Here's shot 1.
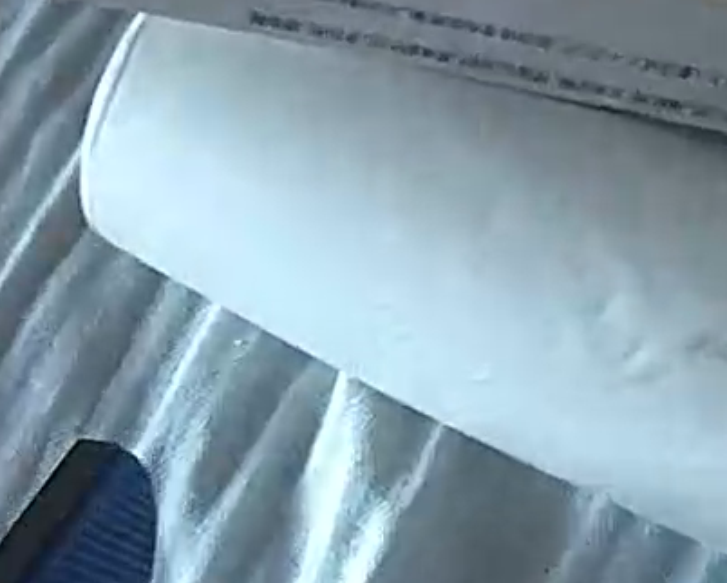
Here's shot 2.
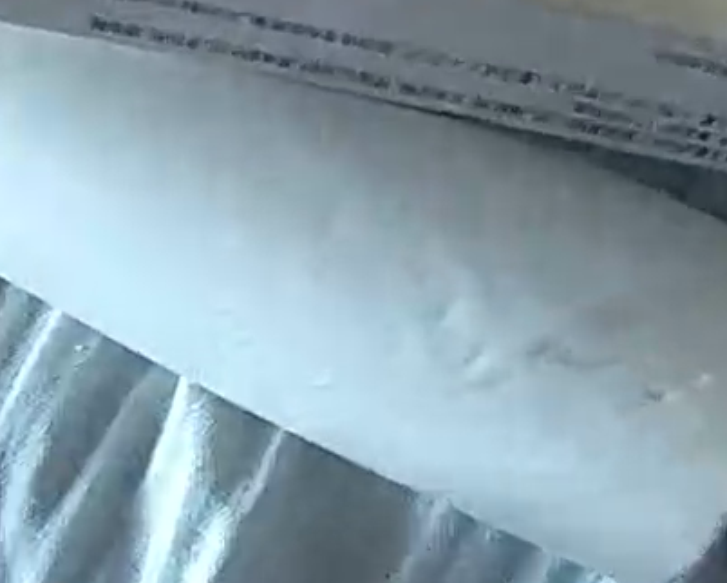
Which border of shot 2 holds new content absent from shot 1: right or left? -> Right
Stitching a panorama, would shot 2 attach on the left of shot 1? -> No
